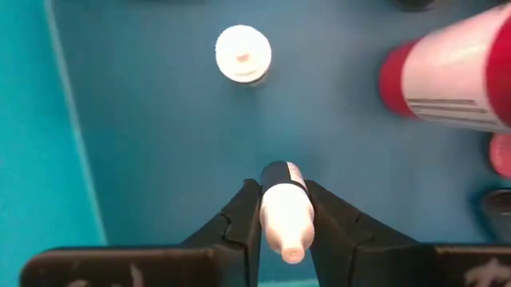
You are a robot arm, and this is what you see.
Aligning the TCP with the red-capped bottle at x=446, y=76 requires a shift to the right.
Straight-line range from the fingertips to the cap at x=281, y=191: 2.5 cm.
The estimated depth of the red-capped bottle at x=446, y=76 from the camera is 7.3 cm.
